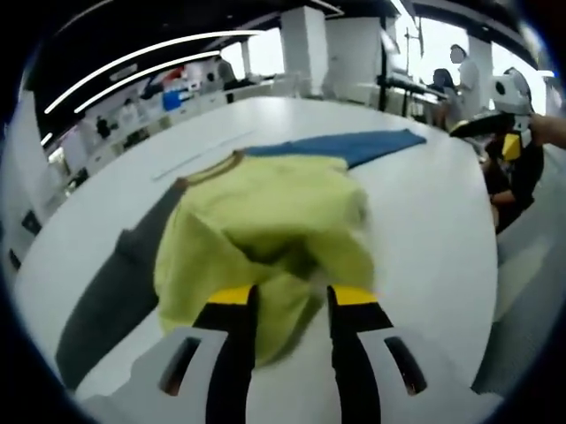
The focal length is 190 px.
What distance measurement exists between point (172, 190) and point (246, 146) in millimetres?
190

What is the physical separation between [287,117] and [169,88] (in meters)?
6.041

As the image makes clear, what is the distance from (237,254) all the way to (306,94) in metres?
3.987

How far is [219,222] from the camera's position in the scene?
200 mm

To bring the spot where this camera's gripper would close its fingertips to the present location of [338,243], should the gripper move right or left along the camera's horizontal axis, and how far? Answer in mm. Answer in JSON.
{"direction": "right", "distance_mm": 33}

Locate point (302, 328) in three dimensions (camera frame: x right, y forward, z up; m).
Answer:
(0.010, 0.124, -0.091)

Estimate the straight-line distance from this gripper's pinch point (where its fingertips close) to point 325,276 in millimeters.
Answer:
45

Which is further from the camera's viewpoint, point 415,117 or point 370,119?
point 415,117

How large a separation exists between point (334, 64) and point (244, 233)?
16.960ft

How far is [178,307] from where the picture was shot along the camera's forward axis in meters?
0.098

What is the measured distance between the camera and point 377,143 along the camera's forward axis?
35.4 centimetres

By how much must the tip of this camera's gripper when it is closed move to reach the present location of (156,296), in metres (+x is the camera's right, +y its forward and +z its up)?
(-0.132, 0.015, -0.038)

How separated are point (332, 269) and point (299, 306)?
0.033m

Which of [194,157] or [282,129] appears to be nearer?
[194,157]

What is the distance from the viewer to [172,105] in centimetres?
177.0

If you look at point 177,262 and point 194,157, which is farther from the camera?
point 194,157

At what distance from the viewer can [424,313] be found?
11.3 cm

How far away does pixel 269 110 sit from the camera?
660mm

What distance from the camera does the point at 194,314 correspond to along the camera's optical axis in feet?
0.330

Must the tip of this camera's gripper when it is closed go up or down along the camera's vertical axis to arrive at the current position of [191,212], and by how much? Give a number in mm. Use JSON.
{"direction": "up", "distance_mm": 48}

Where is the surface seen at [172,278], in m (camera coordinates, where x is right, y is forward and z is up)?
(-0.077, 0.100, -0.045)

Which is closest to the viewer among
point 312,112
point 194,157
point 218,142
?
point 194,157

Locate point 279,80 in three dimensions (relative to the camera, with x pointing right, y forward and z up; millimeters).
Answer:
(-144, 2167, 1774)

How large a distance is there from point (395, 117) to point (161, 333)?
2.642 feet

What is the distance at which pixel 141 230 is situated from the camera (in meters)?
0.210

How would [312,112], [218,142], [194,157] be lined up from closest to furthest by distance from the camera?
1. [194,157]
2. [218,142]
3. [312,112]

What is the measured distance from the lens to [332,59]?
354.7 cm
